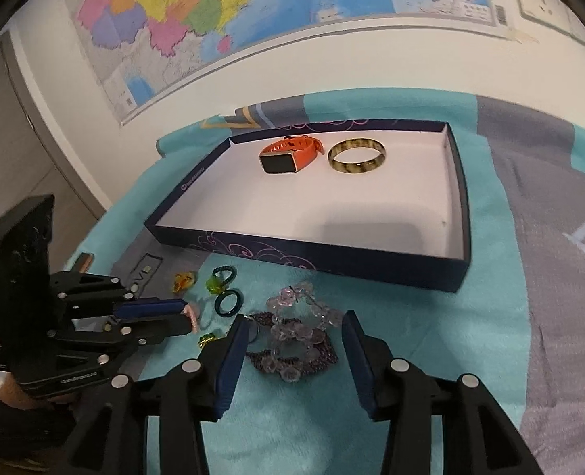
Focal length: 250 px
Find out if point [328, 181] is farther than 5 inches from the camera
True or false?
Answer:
True.
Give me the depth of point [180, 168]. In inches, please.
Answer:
Roughly 16.6 inches from the viewpoint.
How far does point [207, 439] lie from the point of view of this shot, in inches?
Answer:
That's 4.1 inches.
